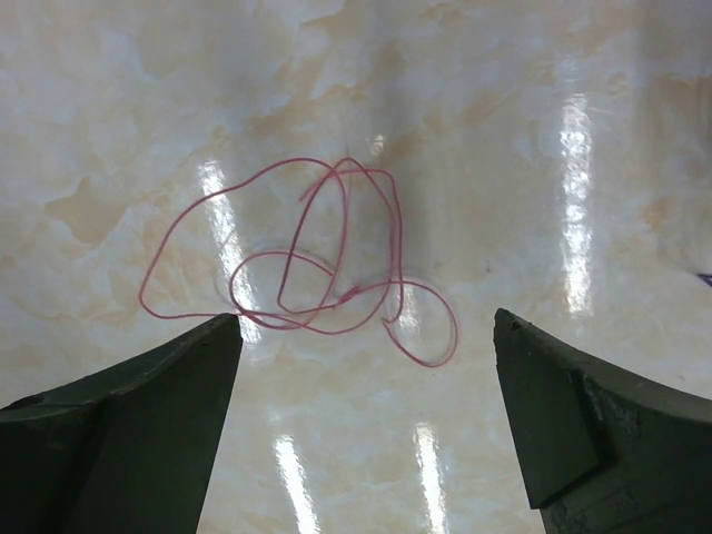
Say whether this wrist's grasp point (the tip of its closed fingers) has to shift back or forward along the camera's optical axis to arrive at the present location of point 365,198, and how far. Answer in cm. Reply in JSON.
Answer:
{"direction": "forward", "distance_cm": 4.5}

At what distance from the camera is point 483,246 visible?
196mm

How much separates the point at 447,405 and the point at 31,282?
0.738 ft

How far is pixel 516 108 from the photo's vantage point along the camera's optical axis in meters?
0.18

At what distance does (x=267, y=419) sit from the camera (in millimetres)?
237

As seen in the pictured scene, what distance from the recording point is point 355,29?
0.17 metres

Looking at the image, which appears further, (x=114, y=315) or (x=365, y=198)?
(x=114, y=315)

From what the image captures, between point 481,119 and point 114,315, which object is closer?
point 481,119

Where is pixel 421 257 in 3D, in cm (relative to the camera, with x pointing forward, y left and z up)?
(20.0, -2.7, 0.5)

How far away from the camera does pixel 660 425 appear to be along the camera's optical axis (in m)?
0.06

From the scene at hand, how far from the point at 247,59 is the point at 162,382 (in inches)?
5.57

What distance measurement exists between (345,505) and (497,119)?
0.22 metres

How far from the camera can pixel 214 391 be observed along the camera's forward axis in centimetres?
12.4

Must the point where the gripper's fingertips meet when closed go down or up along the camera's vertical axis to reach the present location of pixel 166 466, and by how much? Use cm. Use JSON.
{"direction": "down", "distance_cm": 2.5}

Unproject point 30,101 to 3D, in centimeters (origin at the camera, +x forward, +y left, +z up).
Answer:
(19.4, 14.9, 7.5)

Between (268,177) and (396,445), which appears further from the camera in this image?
(396,445)

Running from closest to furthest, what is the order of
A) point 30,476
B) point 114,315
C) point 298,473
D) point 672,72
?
point 30,476
point 672,72
point 114,315
point 298,473

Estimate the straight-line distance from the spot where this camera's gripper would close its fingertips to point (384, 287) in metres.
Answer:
0.06

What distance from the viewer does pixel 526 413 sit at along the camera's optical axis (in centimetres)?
11.6

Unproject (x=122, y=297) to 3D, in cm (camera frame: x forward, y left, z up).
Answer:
(22.1, 12.2, -1.5)

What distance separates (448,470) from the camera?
23.6 centimetres

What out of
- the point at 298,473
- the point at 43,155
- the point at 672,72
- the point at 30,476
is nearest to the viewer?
the point at 30,476

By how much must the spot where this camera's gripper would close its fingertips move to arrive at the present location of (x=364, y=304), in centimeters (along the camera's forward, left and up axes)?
(6.1, 0.0, 0.2)

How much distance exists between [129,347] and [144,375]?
0.530 ft

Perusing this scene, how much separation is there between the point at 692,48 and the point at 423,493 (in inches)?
9.58

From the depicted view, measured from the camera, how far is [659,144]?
0.18 metres
